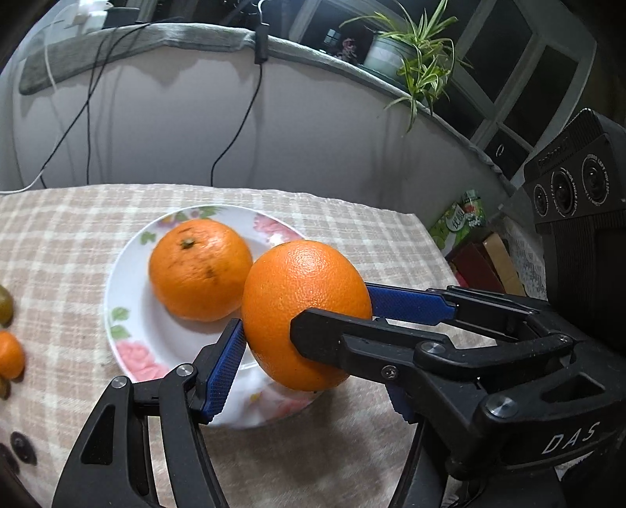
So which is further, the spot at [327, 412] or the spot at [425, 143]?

the spot at [425, 143]

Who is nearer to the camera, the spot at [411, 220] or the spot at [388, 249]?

the spot at [388, 249]

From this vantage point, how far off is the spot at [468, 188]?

roughly 65 cm

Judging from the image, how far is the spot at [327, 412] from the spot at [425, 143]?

roughly 57 cm

